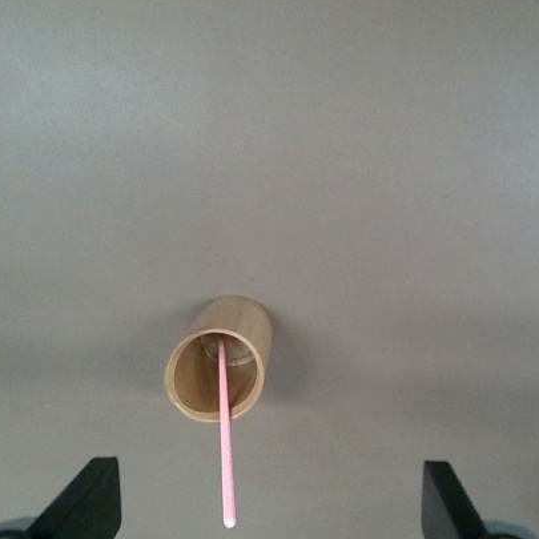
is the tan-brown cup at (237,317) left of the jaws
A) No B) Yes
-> B) Yes
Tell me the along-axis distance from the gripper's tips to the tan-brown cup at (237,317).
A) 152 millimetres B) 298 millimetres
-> B) 298 millimetres
